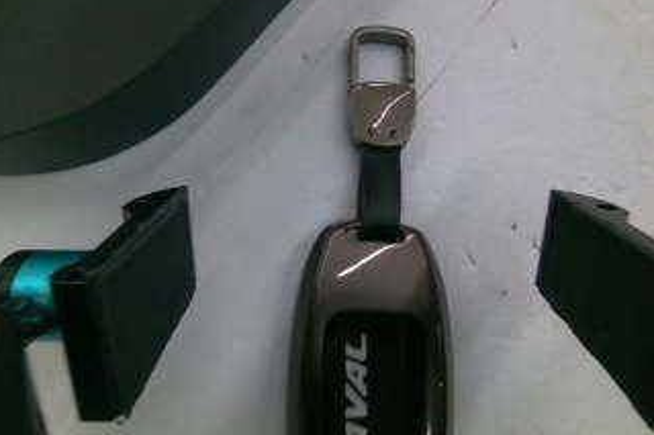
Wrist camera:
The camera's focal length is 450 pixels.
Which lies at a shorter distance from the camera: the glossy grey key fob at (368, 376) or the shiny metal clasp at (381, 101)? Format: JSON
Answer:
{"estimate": "glossy grey key fob"}
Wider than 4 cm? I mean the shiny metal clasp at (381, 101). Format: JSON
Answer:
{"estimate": false}
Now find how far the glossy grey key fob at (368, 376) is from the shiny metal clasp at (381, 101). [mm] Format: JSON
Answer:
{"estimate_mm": 79}
